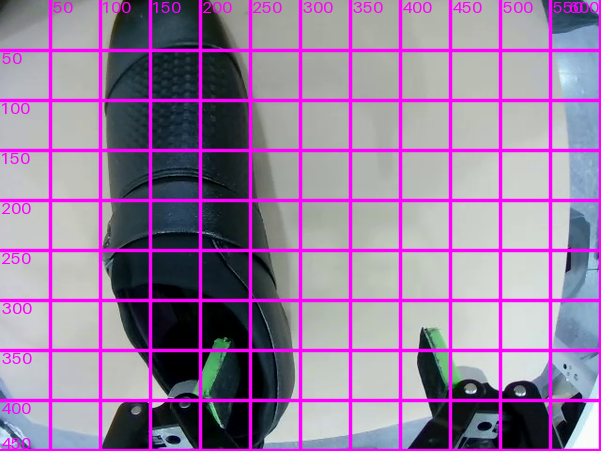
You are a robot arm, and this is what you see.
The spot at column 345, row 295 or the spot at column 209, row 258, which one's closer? spot at column 209, row 258
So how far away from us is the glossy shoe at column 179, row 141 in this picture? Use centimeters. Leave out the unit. 13.1
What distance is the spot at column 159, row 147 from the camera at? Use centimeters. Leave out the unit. 13.0
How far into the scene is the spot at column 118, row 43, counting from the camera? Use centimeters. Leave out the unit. 14.7
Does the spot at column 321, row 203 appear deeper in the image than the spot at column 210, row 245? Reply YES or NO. YES
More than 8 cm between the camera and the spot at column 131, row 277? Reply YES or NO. YES
